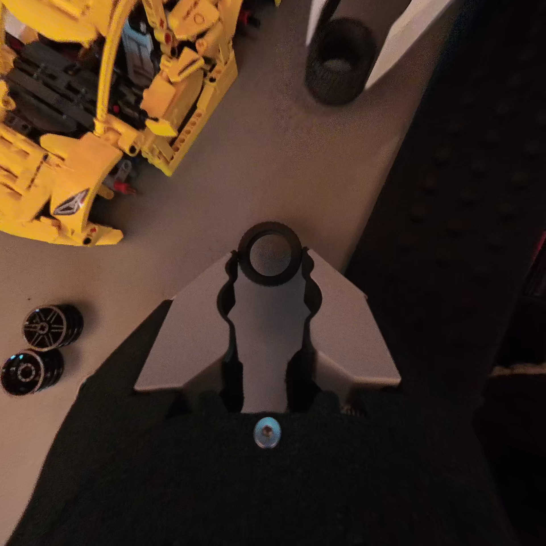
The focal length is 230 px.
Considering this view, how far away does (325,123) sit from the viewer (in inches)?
7.15

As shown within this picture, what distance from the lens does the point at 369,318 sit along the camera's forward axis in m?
0.084

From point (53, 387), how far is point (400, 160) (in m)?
0.300

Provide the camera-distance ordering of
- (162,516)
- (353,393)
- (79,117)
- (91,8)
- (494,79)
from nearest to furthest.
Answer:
(162,516), (353,393), (91,8), (79,117), (494,79)

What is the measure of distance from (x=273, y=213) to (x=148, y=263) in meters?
0.102

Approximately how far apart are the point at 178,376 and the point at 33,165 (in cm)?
16.6

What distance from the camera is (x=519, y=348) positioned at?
167 millimetres

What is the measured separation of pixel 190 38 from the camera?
5.55 inches

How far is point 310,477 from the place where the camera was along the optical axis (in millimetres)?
43

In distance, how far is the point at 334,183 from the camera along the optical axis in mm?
177

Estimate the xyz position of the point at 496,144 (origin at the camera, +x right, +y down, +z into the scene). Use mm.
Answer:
(148, -85, 152)

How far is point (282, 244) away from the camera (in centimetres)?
17.3

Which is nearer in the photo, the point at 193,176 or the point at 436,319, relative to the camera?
the point at 436,319

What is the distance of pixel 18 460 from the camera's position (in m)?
0.160

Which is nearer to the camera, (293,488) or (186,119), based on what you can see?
(293,488)

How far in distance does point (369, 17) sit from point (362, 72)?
0.347 feet

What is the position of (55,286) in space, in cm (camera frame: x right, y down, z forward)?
(-16.3, 1.0, 17.2)

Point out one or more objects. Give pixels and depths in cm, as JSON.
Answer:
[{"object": "black rubber tyre", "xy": [244, 260], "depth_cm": 14.8}, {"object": "yellow Lego car", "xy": [88, 118], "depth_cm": 13.7}]
